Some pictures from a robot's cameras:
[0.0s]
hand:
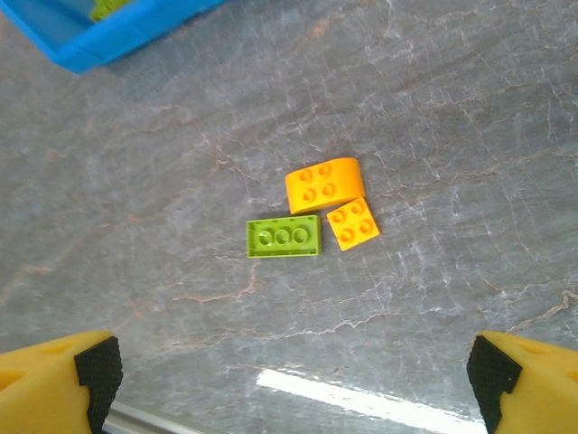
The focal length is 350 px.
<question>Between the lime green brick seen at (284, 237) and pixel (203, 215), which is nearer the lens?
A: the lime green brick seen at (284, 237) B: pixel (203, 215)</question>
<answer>A</answer>
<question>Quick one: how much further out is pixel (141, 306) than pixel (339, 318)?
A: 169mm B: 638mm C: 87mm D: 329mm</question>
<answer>C</answer>
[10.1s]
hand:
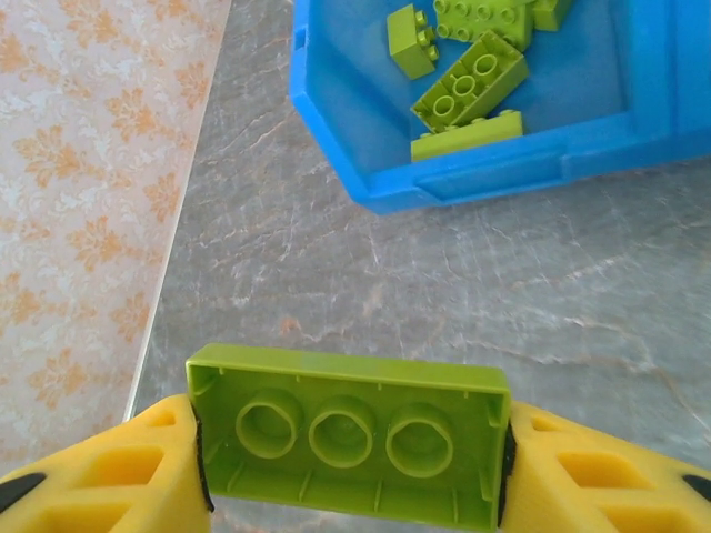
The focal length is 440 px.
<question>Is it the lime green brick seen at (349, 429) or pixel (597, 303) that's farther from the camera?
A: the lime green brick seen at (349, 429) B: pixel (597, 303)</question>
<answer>B</answer>
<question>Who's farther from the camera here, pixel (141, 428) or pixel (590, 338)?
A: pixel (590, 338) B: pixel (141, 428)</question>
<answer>A</answer>
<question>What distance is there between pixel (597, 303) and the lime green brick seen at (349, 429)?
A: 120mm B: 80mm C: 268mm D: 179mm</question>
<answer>D</answer>
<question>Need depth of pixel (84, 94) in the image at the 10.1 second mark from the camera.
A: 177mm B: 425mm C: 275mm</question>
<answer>B</answer>
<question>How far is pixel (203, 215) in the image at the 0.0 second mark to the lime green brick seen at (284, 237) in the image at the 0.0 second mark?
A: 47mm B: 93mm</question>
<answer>B</answer>
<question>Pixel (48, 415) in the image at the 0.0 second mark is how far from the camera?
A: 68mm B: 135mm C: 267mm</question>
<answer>A</answer>
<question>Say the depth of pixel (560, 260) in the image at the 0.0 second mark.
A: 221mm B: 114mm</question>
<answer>A</answer>
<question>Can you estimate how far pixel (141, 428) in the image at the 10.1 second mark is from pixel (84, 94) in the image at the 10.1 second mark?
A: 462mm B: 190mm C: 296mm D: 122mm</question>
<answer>A</answer>
